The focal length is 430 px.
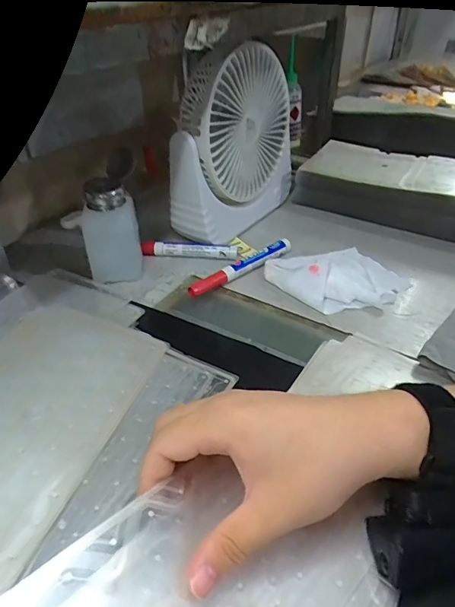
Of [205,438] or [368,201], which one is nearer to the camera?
[205,438]

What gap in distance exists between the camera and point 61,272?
1.553ft

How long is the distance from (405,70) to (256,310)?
1.347 metres

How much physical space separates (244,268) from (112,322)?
0.159 m

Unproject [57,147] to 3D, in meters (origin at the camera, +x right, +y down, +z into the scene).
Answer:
(-0.241, -0.222, 0.611)

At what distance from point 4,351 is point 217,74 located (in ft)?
1.074

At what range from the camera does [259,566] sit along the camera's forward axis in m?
0.238

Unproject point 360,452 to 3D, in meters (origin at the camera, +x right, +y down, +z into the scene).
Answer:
(0.068, 0.076, 0.220)

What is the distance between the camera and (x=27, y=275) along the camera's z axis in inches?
19.11

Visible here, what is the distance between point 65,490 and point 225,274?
0.258 m

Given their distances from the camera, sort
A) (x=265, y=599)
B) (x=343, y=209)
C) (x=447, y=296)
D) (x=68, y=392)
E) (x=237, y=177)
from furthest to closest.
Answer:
1. (x=343, y=209)
2. (x=237, y=177)
3. (x=447, y=296)
4. (x=68, y=392)
5. (x=265, y=599)

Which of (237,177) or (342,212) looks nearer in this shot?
(237,177)

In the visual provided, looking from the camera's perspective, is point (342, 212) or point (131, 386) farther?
point (342, 212)

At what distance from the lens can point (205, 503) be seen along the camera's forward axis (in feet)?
0.831

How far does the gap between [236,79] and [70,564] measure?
446mm

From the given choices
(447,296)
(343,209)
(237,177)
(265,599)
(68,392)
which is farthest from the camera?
(343,209)

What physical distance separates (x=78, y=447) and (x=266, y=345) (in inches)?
6.90

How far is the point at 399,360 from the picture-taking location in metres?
0.368

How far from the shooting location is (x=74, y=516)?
0.266 meters

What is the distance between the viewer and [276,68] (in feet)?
1.603

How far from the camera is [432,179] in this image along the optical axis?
544mm

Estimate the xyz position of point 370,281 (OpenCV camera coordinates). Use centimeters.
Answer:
(15.1, -2.4, 45.6)

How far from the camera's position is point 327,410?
23.6cm
